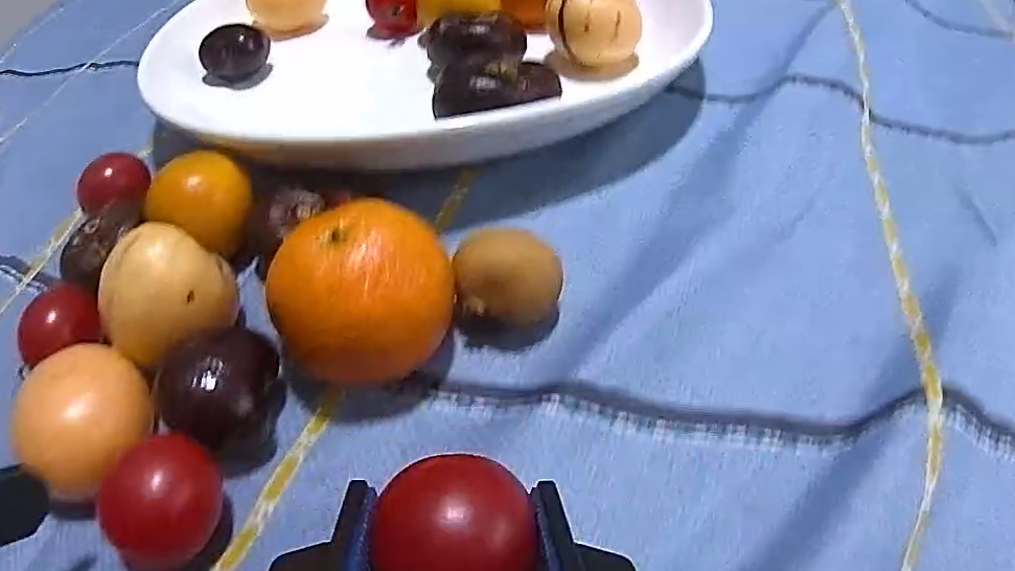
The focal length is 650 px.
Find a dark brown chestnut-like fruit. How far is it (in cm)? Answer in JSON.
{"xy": [464, 38], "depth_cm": 23.1}
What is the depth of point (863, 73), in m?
0.234
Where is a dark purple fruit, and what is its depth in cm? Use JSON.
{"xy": [221, 378], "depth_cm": 14.4}
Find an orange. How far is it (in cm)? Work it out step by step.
Pixel: (360, 289)
Endpoints: (278, 331), (449, 258)
Size in the image = √((449 − 278)² + (331 − 258)²) = 186 px
Actual size ≈ 4.4 cm
Depth = focal length × actual size / size in the image = 650 × 4.4 / 186 = 15.4 cm
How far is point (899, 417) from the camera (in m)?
0.129
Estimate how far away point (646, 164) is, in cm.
21.6
